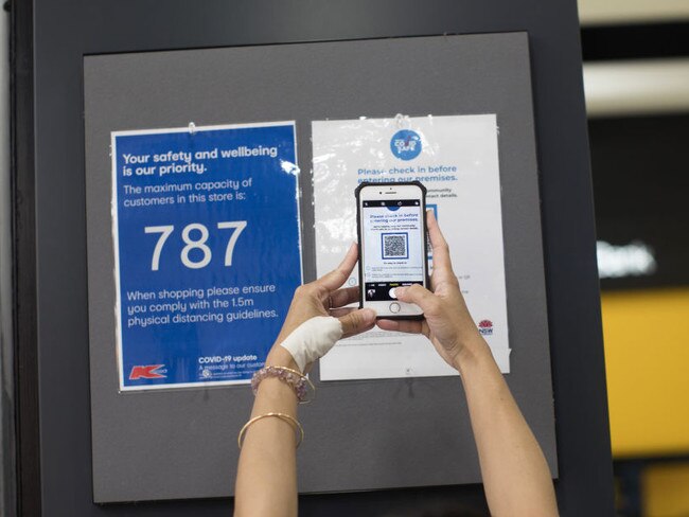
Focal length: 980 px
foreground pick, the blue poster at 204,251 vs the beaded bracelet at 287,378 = the beaded bracelet
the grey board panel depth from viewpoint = 114.1 centimetres
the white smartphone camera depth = 104.7 centimetres
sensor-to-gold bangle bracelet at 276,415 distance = 92.5 centimetres
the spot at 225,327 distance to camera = 114.6 centimetres
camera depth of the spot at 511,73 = 117.1 centimetres
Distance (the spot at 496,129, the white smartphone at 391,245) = 22.3 centimetres
